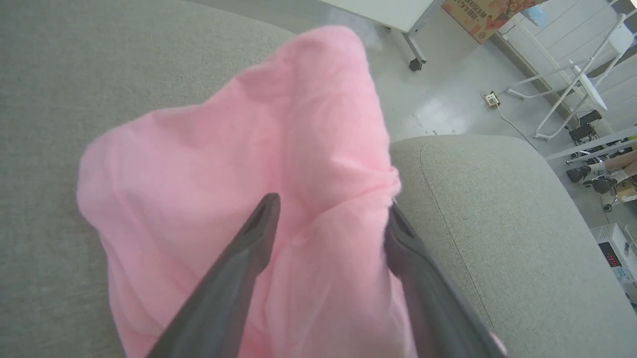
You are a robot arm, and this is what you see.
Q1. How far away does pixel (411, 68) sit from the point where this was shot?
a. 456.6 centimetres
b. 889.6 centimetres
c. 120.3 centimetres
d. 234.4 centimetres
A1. c. 120.3 centimetres

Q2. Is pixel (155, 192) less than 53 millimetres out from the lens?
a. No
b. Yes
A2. a. No

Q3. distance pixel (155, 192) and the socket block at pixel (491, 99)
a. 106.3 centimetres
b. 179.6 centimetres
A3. b. 179.6 centimetres

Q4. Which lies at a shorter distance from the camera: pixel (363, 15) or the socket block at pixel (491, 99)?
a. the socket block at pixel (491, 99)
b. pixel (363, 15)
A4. b. pixel (363, 15)

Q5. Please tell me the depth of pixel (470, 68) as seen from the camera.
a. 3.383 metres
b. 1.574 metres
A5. b. 1.574 metres

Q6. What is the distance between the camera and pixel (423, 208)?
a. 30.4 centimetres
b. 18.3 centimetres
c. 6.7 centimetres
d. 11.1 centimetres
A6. a. 30.4 centimetres

